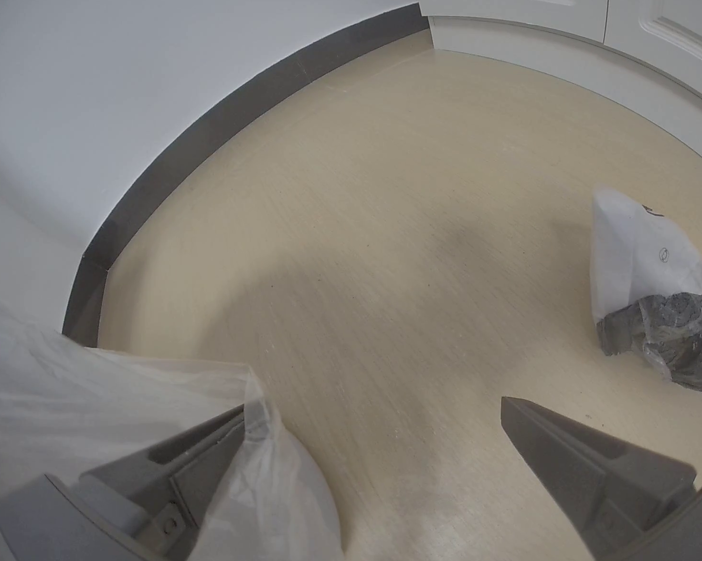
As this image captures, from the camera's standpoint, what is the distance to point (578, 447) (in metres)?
0.04

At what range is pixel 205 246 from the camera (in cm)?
36.7

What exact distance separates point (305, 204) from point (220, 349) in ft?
0.67

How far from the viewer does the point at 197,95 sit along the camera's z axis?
0.46 m

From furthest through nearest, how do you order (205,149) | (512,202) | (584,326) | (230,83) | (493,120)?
(205,149)
(230,83)
(493,120)
(512,202)
(584,326)

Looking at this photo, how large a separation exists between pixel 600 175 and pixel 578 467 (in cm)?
29.4

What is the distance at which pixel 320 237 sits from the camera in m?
0.27

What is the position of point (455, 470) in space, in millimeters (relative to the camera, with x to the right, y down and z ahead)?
(68, 131, 133)

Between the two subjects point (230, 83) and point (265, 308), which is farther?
point (230, 83)

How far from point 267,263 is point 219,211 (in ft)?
0.63

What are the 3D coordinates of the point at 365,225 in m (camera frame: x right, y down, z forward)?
(0.014, -0.057, 0.256)

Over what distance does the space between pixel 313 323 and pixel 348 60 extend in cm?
73.3

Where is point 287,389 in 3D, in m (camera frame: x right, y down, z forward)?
(-0.059, 0.098, 0.212)

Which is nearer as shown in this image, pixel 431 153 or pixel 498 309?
pixel 498 309

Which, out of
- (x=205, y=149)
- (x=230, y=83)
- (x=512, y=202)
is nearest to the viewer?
(x=512, y=202)

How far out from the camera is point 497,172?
8.76 inches

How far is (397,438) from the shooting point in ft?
0.53

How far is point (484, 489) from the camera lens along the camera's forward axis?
4.67 inches

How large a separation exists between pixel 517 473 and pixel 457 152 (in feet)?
1.04

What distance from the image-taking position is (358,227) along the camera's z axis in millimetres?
258

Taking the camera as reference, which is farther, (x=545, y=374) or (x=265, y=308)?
(x=265, y=308)

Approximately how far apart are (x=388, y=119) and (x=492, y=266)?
0.952 ft

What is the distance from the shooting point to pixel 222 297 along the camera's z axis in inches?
11.70
